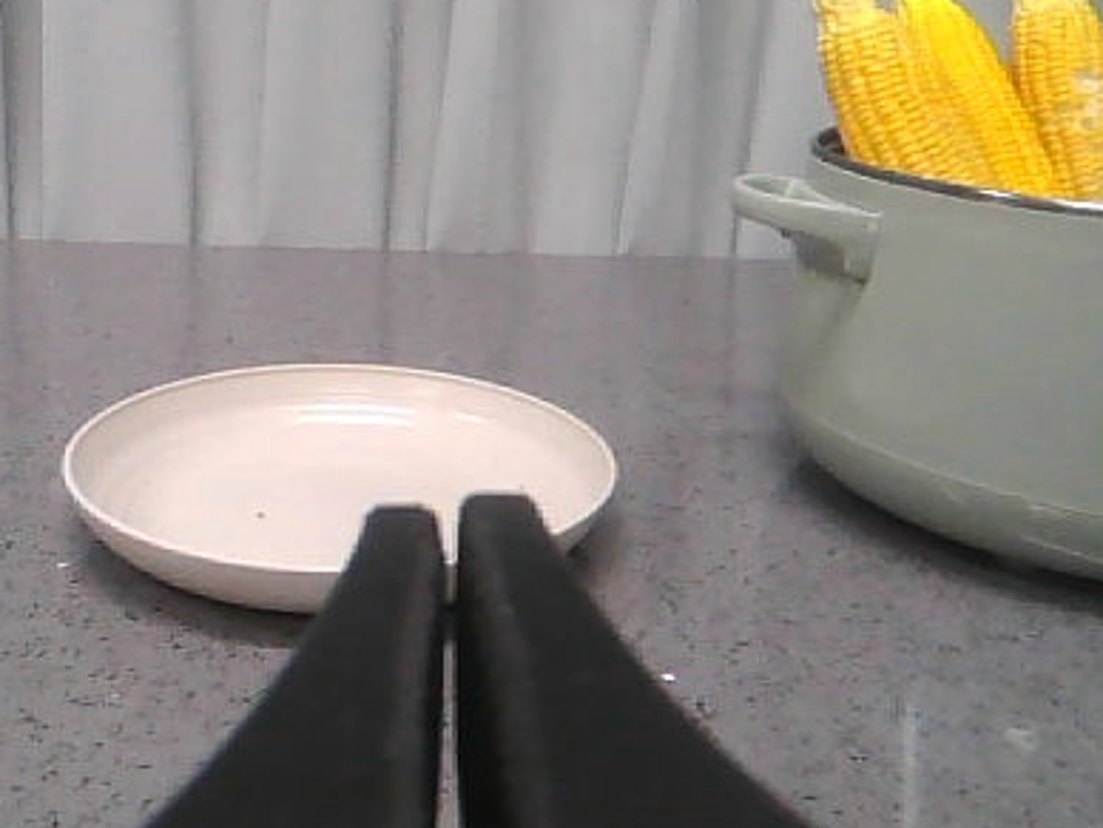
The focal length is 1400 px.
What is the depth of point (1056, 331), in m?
0.454
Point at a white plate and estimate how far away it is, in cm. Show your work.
Location: (237, 482)
Opposite edges: (69, 487), (612, 487)
Span in pixels = 612 - 69 = 543 px
Actual span ~ 18.9 cm
Distance from the camera = focal length * actual span / span in pixels = 1400 * 18.9 / 543 = 48.7 cm
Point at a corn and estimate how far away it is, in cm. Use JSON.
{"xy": [1073, 83], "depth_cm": 61.0}
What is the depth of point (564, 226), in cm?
97.3
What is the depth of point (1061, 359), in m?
0.454
